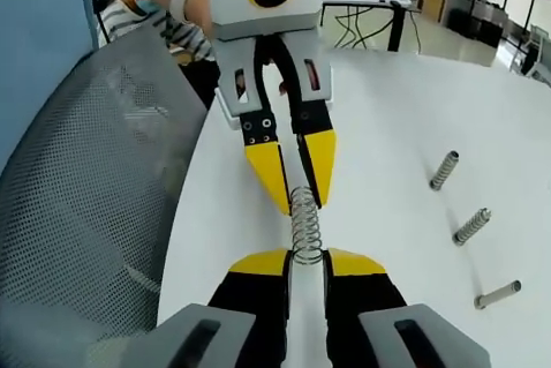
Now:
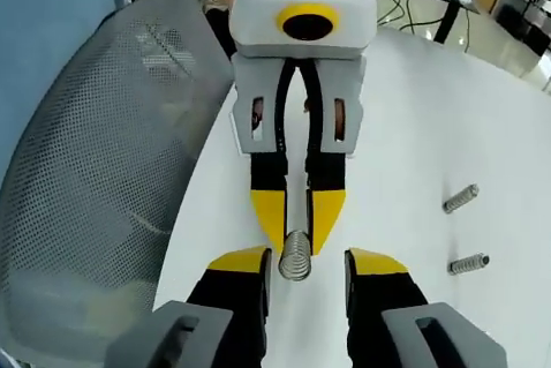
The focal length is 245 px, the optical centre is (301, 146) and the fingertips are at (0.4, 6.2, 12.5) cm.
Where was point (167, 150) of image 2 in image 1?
[150, 193]
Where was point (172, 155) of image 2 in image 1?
[154, 198]
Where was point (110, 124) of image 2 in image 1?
[95, 158]
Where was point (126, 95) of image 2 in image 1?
[108, 131]
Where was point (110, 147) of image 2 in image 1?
[95, 181]
